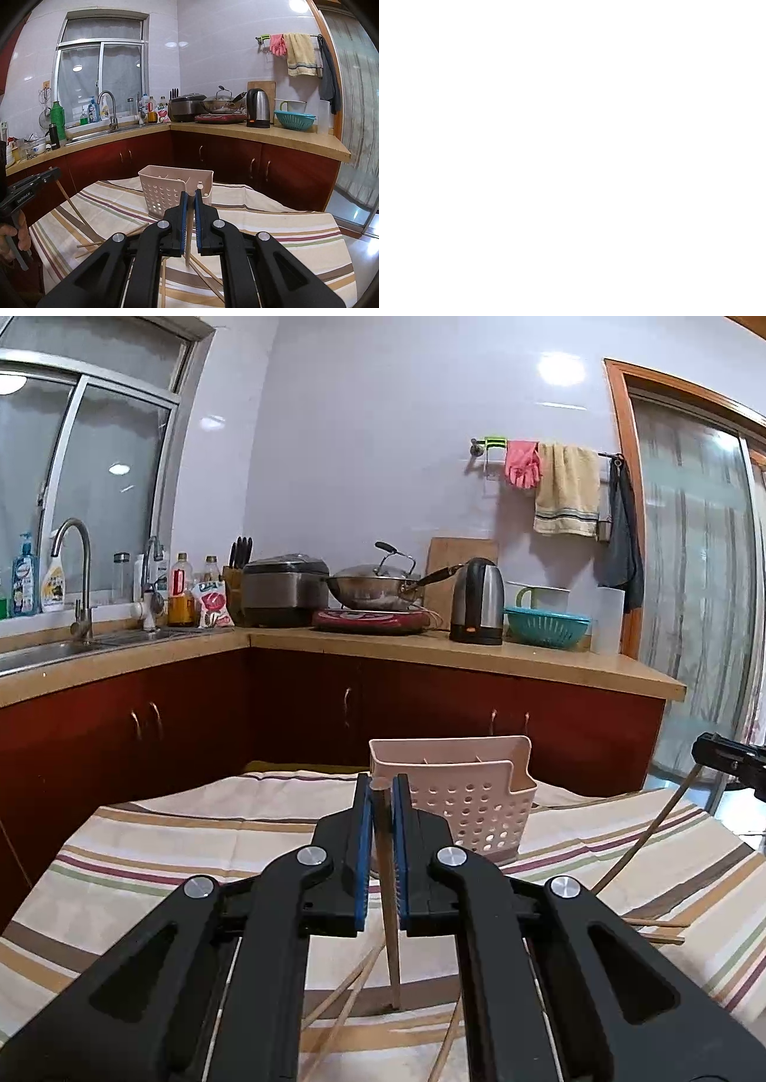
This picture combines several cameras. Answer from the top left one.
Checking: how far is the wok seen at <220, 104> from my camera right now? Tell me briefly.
It's about 94.4 cm away.
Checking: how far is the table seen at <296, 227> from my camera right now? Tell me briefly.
It's about 29.3 cm away.
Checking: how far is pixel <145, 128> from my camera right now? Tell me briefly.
It's about 96.6 cm away.
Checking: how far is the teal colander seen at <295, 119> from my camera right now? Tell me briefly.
It's about 65.5 cm away.
